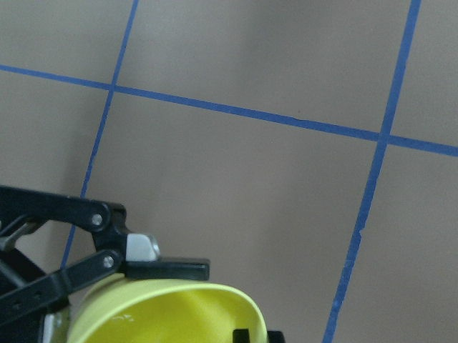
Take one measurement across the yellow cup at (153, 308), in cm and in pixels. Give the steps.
True span: about 9.0 cm
Endpoints: (79, 308), (258, 308)
Apparent span = 258 - 79 = 179 px
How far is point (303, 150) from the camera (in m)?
0.394
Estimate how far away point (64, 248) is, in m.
0.529
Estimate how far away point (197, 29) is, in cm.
47.5
